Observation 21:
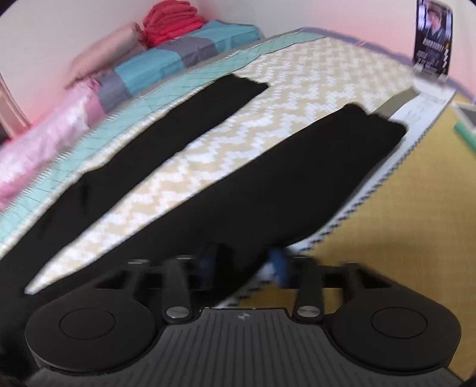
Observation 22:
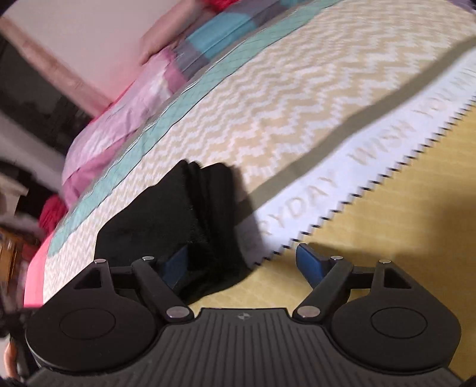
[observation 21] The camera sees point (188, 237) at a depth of 17 centimeters.
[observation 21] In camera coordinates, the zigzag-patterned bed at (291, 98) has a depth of 28 centimeters.
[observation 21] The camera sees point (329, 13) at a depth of 51 centimeters.
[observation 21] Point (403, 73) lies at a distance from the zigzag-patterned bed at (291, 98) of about 26 centimeters.
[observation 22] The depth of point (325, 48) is 29 centimeters.
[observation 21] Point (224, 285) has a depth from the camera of 14 centimeters.
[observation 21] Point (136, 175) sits 26 centimeters from the camera.
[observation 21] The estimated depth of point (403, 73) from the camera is 29 centimeters.
